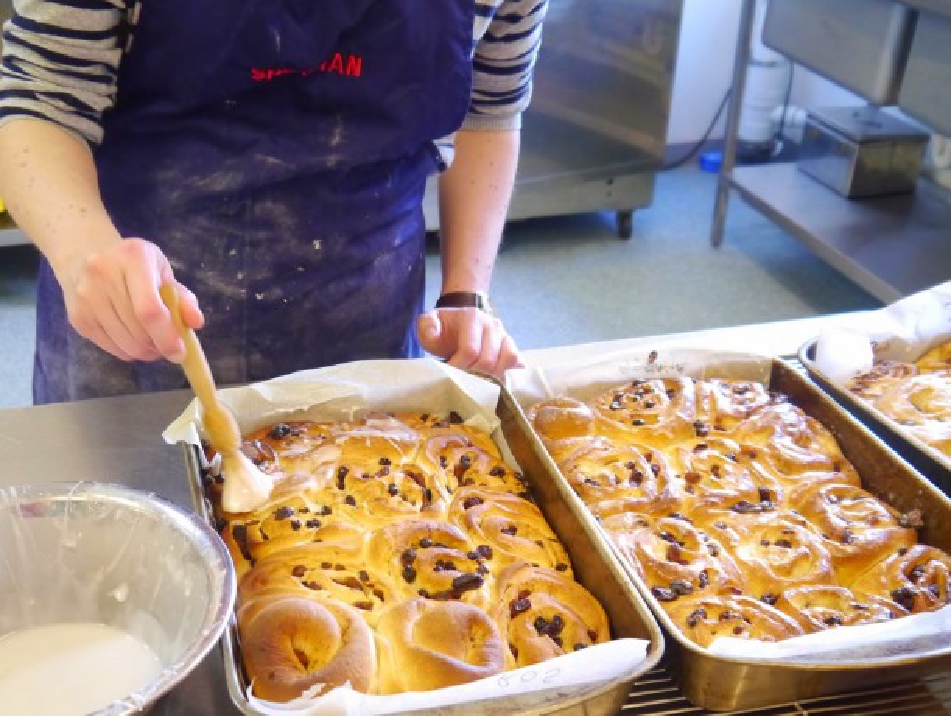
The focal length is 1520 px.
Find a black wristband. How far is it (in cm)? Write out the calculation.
Position in the image: (466, 301)
Endpoints: (439, 298), (491, 304)
Apparent size = √((491 - 439)² + (304 - 298)²) = 52 px
True size ≈ 5.3 cm
Distance from the camera = focal length · true size / apparent size = 1520 · 5.3 / 52 = 154.9 cm
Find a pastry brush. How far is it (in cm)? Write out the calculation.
Position in the image: (218, 422)
Endpoints: (165, 285), (252, 508)
Apparent size = √((252 - 165)² + (508 - 285)²) = 239 px
True size ≈ 19.6 cm
Distance from the camera = focal length · true size / apparent size = 1520 · 19.6 / 239 = 124.7 cm
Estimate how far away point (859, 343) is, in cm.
152.0
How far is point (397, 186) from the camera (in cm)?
151.1
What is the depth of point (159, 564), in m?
1.14
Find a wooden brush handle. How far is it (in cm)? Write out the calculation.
Position in the image: (192, 352)
Endpoints: (165, 284), (212, 408)
Apparent size = √((212 - 165)² + (408 - 284)²) = 133 px
True size ≈ 10.5 cm
Distance from the camera = focal length · true size / apparent size = 1520 · 10.5 / 133 = 120.0 cm
